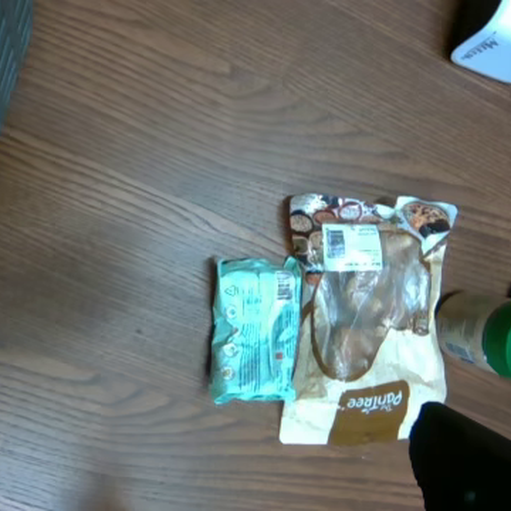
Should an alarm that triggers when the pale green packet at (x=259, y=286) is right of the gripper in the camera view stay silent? no
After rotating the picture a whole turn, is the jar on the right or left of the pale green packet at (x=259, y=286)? right
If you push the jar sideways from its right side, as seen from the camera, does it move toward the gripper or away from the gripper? toward the gripper
